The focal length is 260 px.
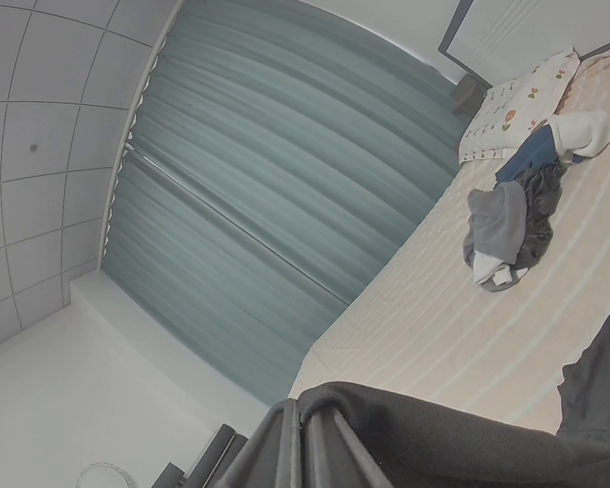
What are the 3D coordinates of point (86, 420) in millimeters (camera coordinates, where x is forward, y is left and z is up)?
(1627, 2130, -1663)

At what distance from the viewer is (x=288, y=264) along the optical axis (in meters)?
2.000

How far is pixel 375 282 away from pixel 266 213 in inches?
38.24

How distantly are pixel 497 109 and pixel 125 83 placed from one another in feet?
8.619

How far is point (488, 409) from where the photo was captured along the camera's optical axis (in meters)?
0.297

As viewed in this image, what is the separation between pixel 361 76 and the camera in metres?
1.528

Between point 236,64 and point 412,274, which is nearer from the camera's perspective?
point 412,274

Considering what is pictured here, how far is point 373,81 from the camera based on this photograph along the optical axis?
1518 millimetres

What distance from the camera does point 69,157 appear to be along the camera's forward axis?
64.58 inches

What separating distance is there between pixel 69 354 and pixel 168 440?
4.778 feet

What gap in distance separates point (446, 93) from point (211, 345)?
3000 mm

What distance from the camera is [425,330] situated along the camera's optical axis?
0.634 meters

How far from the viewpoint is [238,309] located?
2.262 m

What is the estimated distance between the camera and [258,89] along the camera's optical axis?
1.702 meters

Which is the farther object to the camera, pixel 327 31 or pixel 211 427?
pixel 211 427

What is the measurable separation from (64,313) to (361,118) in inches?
146.87

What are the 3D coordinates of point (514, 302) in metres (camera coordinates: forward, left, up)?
(0.401, -0.401, -0.102)

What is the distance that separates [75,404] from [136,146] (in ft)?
8.623

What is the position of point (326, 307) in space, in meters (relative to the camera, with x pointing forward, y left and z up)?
(2.014, -0.171, -0.511)

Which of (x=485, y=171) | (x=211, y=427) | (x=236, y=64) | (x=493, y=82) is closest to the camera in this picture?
(x=485, y=171)

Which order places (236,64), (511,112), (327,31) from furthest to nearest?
(236,64)
(327,31)
(511,112)

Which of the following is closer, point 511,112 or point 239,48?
point 511,112

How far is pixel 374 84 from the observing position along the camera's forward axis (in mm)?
1522
